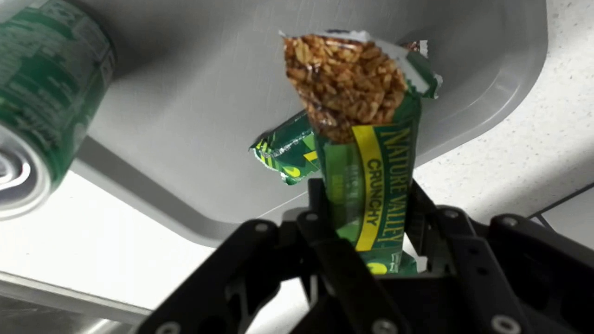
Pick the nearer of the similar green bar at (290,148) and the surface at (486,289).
The surface at (486,289)
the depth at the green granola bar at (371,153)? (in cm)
13.1 cm
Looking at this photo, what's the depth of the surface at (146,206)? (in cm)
25.9 cm
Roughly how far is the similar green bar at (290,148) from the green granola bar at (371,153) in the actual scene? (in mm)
106 mm
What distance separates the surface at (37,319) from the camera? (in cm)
39.5 cm
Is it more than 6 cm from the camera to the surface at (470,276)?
Yes
